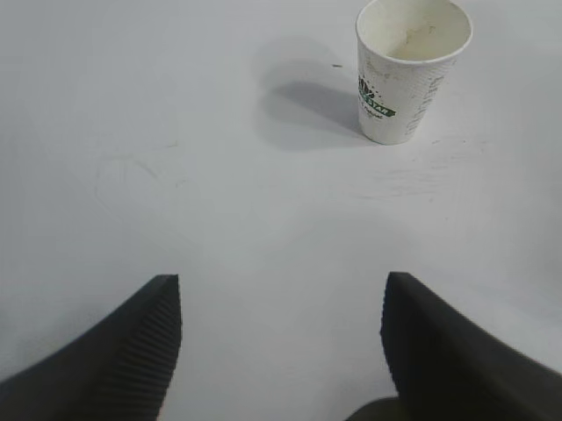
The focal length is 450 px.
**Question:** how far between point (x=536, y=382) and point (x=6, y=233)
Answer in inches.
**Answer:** around 17.7 inches

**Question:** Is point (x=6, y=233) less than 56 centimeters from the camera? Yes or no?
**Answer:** yes

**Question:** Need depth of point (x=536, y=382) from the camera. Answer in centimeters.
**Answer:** around 7.1 centimeters

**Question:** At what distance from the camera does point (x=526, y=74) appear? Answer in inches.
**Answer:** around 19.1 inches

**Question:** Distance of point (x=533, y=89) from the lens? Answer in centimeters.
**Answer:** around 47.5 centimeters

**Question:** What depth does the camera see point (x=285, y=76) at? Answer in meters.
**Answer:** around 0.499 meters

